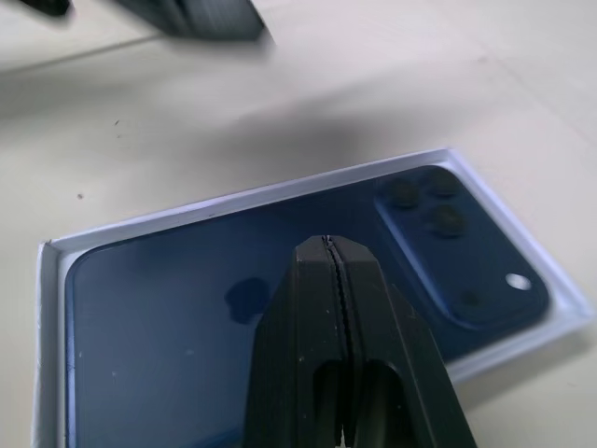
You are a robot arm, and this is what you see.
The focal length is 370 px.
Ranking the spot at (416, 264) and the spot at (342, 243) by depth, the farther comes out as the spot at (416, 264).
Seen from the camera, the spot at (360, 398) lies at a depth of 6 cm.
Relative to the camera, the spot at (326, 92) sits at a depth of 23 cm.
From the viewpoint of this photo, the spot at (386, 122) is 22 cm away.
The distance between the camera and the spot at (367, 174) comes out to 17 cm.
